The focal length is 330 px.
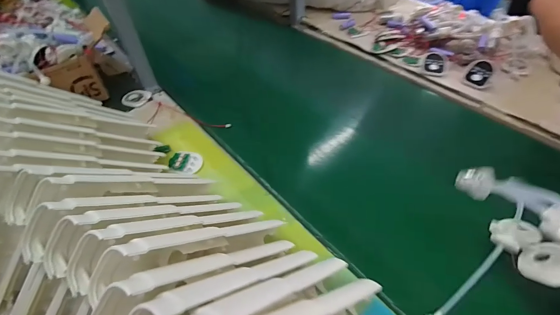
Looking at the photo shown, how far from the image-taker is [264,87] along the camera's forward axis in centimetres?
87.0

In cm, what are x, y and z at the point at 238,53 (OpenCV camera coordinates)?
(-10.5, -26.7, 84.3)

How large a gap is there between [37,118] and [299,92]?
2.152ft

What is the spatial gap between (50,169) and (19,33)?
392mm

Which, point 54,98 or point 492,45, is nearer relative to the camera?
point 54,98

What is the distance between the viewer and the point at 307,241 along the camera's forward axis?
1.402 feet

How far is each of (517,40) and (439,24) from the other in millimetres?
159

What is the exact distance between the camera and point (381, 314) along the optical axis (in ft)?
1.214

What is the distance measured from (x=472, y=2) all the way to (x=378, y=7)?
0.380 meters

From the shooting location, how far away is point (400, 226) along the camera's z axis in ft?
1.656

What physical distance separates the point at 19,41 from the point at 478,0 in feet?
4.073

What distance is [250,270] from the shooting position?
31.0 centimetres

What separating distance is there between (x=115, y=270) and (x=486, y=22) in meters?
0.841

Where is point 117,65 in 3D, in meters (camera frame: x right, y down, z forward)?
(-0.371, -0.212, 0.753)

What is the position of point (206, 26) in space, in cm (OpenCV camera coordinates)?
(-19.7, -35.1, 87.7)

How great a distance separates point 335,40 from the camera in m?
0.814

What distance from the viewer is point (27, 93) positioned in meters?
0.424

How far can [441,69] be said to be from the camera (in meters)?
0.677

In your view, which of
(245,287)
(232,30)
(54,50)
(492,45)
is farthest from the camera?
(232,30)

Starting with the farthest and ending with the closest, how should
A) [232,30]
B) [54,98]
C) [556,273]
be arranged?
[232,30] > [54,98] > [556,273]

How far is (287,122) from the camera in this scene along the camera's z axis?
90.8cm

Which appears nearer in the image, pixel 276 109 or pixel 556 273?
pixel 556 273

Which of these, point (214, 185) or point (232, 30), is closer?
point (214, 185)
